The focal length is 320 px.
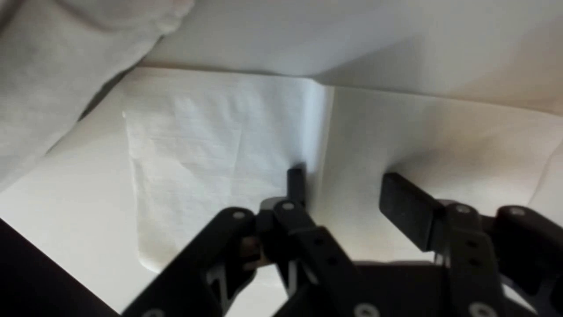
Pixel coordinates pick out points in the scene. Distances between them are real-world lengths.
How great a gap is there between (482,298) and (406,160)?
0.311 ft

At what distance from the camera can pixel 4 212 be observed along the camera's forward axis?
0.196 metres

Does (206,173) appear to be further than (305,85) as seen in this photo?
Yes

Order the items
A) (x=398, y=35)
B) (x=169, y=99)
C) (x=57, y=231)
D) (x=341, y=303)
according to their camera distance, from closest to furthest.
(x=341, y=303), (x=398, y=35), (x=169, y=99), (x=57, y=231)

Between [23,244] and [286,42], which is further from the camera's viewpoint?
[23,244]

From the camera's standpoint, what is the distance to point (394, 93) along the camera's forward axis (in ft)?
0.486

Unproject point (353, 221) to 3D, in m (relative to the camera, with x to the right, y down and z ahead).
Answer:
(0.038, 0.034, 0.176)

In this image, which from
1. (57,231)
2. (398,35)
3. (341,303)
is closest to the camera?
(341,303)

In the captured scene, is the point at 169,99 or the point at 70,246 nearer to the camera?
the point at 169,99

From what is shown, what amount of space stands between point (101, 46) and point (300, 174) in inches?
4.26

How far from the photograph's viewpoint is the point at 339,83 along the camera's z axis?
14.9 cm

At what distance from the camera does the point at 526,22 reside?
13.2cm

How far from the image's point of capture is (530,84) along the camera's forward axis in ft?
0.462

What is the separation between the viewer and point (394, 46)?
141 mm

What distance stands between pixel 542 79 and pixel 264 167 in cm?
13.1

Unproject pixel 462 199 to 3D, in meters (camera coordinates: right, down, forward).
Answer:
(0.091, 0.020, 0.165)

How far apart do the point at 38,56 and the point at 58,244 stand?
7.30 inches

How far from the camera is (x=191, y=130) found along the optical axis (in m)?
0.165

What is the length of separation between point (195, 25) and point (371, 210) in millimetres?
126

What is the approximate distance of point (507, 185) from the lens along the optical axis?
15.9cm

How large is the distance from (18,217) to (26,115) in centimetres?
17.3

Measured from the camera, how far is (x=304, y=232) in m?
0.101

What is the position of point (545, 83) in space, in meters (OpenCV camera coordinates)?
(0.113, -0.033, 0.140)
